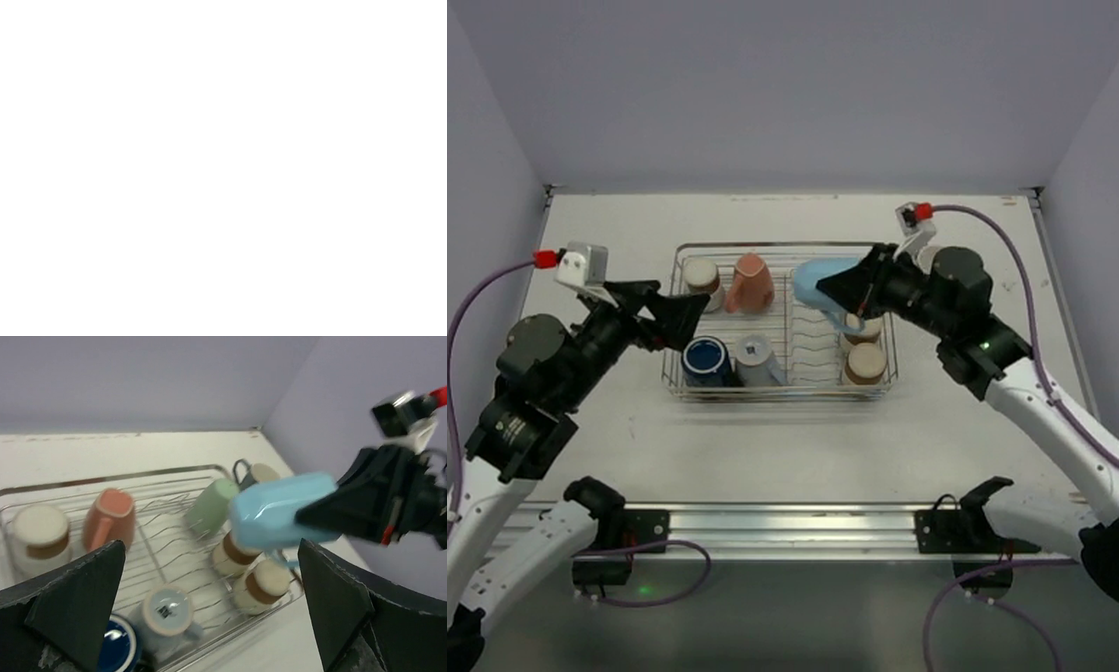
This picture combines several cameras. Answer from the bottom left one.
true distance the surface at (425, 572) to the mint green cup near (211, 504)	604 mm.
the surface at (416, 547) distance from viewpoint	751 mm.
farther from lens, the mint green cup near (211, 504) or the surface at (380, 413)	The mint green cup near (211, 504).
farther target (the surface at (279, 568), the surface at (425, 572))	The surface at (425, 572).
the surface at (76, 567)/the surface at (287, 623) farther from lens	The surface at (287, 623).
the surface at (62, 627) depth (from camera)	89 mm.
